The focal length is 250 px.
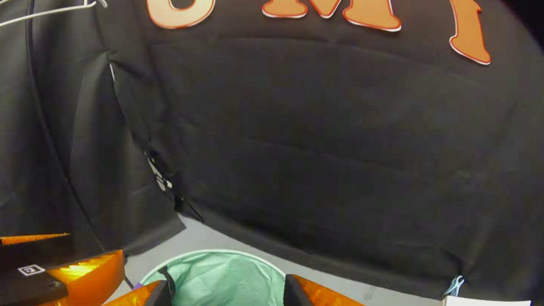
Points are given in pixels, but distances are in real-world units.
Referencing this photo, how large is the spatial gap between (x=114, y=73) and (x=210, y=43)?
0.49 m

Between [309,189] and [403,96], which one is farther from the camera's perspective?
[309,189]

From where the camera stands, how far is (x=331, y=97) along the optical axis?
645mm

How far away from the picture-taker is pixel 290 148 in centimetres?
75.6

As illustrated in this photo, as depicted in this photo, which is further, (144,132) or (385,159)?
(144,132)

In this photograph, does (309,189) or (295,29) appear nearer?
(295,29)

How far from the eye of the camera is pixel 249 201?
91.8cm

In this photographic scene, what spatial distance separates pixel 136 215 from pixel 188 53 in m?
0.83

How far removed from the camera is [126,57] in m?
0.75

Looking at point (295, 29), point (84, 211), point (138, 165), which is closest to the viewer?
point (295, 29)

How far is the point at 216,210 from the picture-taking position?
3.325 ft

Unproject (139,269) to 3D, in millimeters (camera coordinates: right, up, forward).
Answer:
(-538, -552, 780)

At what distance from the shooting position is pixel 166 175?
1.01 metres

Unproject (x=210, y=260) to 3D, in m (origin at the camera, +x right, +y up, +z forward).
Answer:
(-0.131, -0.273, 0.474)

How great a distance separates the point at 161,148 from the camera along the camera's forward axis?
0.95m

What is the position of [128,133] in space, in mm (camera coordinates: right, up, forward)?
(-625, 118, 926)

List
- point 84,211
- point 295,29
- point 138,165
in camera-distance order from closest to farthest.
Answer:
point 295,29
point 84,211
point 138,165

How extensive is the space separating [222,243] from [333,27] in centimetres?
101.1

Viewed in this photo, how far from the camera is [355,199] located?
75.1 centimetres

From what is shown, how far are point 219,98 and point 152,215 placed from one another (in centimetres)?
70.1

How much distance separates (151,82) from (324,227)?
35.67 inches

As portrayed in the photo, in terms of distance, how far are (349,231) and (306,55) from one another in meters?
0.68

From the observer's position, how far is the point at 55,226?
2.265ft
